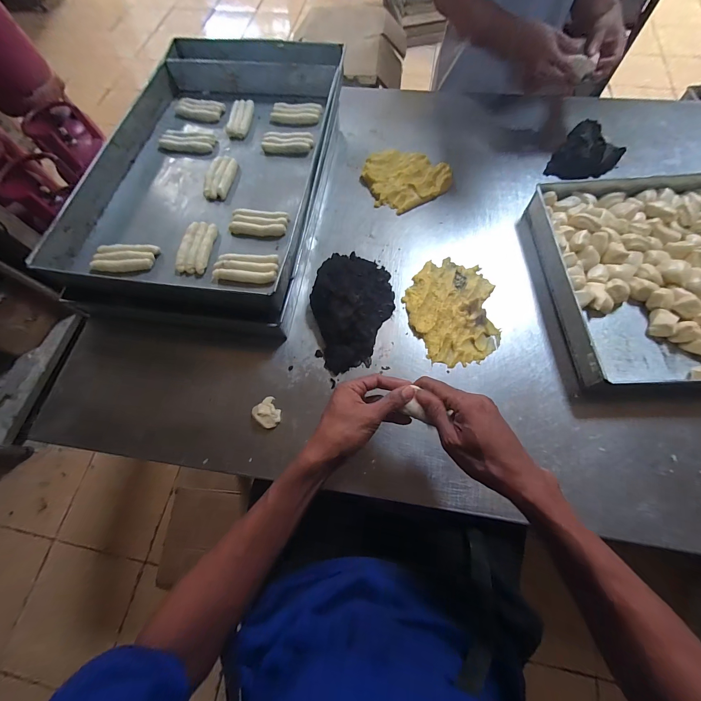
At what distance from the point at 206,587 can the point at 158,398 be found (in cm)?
33.3

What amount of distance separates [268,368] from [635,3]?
1.84 meters

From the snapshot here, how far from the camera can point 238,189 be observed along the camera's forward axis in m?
0.62

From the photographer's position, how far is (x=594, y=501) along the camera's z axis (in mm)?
441

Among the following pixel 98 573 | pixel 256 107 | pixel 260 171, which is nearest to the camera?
pixel 260 171

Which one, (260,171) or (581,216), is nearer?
(581,216)

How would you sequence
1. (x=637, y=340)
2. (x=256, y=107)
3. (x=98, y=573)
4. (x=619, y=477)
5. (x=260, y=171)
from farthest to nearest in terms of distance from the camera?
(x=98, y=573)
(x=256, y=107)
(x=260, y=171)
(x=637, y=340)
(x=619, y=477)

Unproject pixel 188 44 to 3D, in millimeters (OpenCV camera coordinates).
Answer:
(-401, -759, 757)

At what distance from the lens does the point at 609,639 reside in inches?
10.35

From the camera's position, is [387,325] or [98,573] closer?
[387,325]

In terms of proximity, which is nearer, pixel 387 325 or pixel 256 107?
pixel 387 325

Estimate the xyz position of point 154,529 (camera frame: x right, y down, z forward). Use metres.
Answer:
(-0.808, 0.740, 1.261)

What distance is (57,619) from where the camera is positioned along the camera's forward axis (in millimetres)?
1250

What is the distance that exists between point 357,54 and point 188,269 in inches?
46.92

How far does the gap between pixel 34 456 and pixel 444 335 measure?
6.523ft

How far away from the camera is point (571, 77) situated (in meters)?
0.64

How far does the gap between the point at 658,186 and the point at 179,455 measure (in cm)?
102.2

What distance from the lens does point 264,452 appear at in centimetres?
48.5

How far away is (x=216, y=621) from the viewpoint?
0.30 meters

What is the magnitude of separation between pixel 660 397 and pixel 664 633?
362 mm

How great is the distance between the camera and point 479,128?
0.78 meters

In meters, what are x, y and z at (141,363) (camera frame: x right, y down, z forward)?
(-0.375, 0.023, 0.548)

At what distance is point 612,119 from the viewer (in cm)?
74.9
